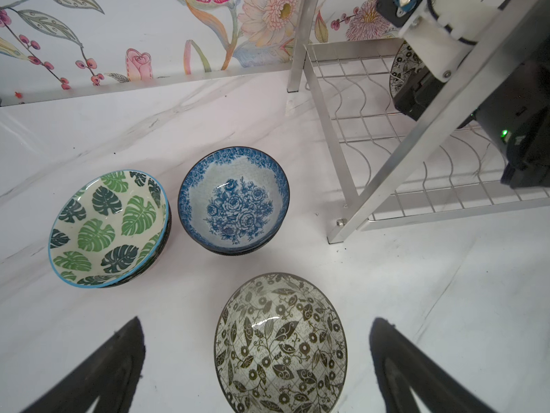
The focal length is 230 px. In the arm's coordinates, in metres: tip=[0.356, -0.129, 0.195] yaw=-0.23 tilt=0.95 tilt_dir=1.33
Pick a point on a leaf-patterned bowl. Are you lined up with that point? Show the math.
Leaf-patterned bowl: pixel (279, 337)
Where the gripper would land, going straight down: (255, 330)
Offset right in the picture ≈ 0.025 m
Offset up in the picture ≈ -0.006 m
Picture right, in the arm's axes = (cos(yaw), sin(yaw)) = (cos(-0.23), sin(-0.23)) = (0.974, -0.228)
Picture up, in the arm's axes = (-sin(yaw), cos(yaw)) = (0.228, 0.974)
Move = offset right * picture right + offset up * picture up = 0.025 * (0.974, -0.228) + (-0.006) * (0.228, 0.974) = (0.023, -0.012) m
New position = tip + move = (0.356, -0.129) + (0.023, -0.012) = (0.379, -0.141) m
Length of the move = sqrt(0.023^2 + (-0.012)^2) = 0.026 m
Lined up (within 0.02 m)? 0.026 >= 0.02, so no
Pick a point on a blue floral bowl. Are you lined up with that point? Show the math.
Blue floral bowl: pixel (234, 195)
Where the gripper would land, going straight down: (255, 330)
Offset right in the picture ≈ -0.027 m
Offset up in the picture ≈ 0.141 m
Picture right, in the arm's axes = (cos(yaw), sin(yaw)) = (cos(-0.23), sin(-0.23)) = (0.974, -0.228)
Picture up, in the arm's axes = (-sin(yaw), cos(yaw)) = (0.228, 0.974)
Move = offset right * picture right + offset up * picture up = -0.027 * (0.974, -0.228) + 0.141 * (0.228, 0.974) = (0.006, 0.143) m
New position = tip + move = (0.356, -0.129) + (0.006, 0.143) = (0.362, 0.014) m
Length of the move = sqrt(0.006^2 + 0.143^2) = 0.143 m
Lined up (within 0.02 m)? 0.143 >= 0.02, so no
